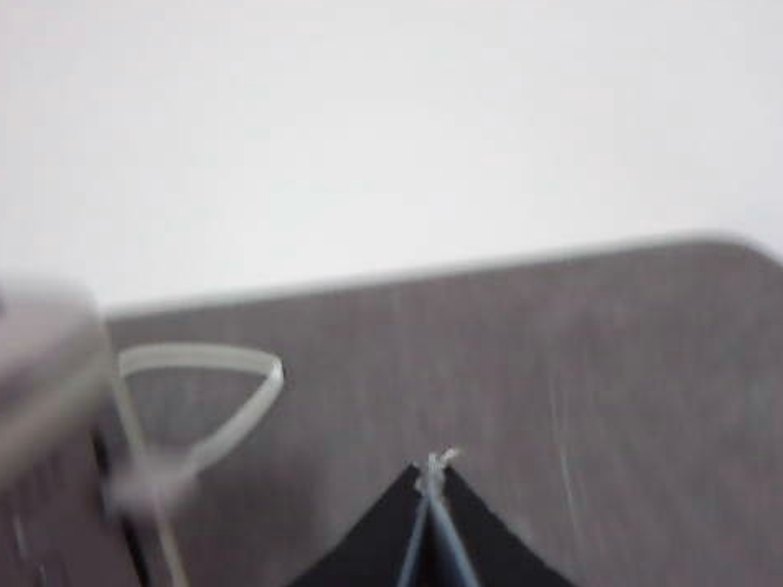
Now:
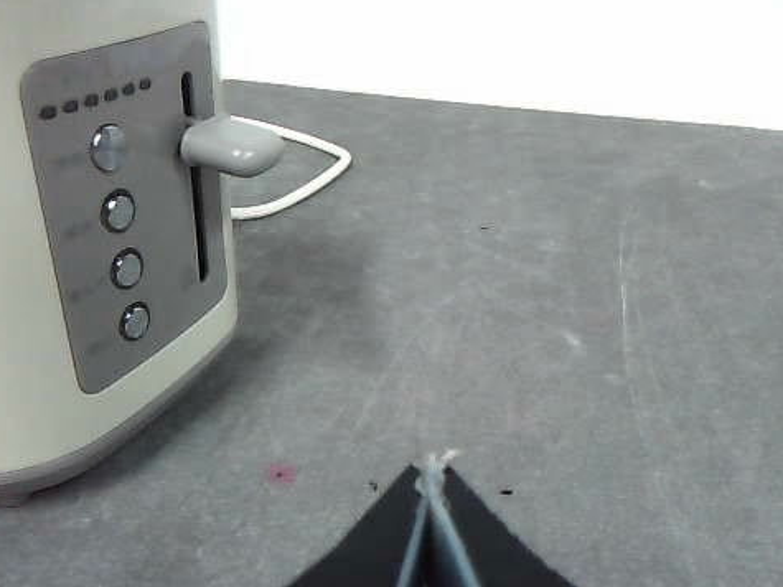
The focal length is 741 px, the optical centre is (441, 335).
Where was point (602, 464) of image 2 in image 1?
out of view
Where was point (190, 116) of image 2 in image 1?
[105, 466]
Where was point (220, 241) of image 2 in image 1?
[157, 551]
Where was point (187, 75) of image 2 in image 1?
[96, 432]
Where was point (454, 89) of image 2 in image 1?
[371, 267]
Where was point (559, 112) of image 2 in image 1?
[473, 266]
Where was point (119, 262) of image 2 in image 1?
out of view
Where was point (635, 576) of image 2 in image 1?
out of view
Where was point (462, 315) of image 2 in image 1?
hidden
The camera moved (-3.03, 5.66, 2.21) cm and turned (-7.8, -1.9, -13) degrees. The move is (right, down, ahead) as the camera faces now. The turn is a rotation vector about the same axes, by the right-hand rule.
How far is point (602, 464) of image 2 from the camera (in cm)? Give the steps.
In image 1: out of view, so can't triangulate
Depth by eye ~ 31.6 cm
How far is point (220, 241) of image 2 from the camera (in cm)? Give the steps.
In image 1: (157, 551)
Lens distortion: small
Corrected for the turn = (157, 551) rotated by (7.8, 1.9, 13) degrees = (163, 381)
Shift in y = 381 - 241 = 140 px
Pixels from centre = 381 - 335 = 46 px
Depth = (focal length * move down - pixels from centre * move ahead) / shift = (741 * 5.66 - 46 * 2.21) / 140 = (4194.06 - 101.66) / 140 = 4092.4 / 140 = 29.2 cm
